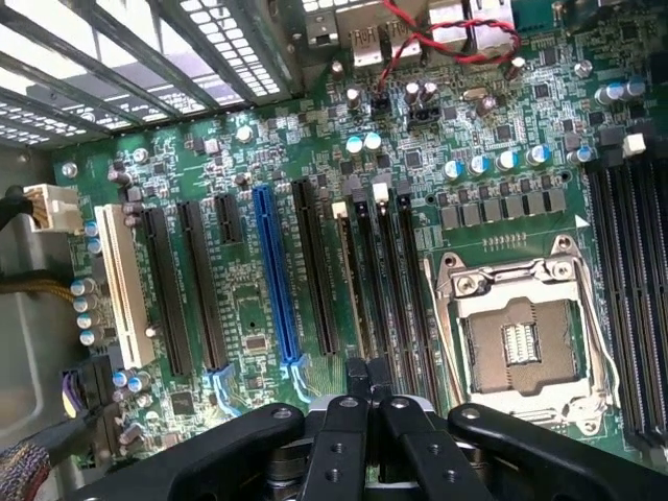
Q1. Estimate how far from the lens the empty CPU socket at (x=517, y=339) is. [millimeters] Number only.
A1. 206

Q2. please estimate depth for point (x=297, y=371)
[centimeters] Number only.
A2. 20.4

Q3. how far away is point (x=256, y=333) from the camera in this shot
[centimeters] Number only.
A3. 22.0

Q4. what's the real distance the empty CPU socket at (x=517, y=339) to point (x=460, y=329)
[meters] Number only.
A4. 0.030

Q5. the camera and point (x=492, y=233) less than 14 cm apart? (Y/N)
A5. N

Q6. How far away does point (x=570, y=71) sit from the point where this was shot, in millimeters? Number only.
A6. 199

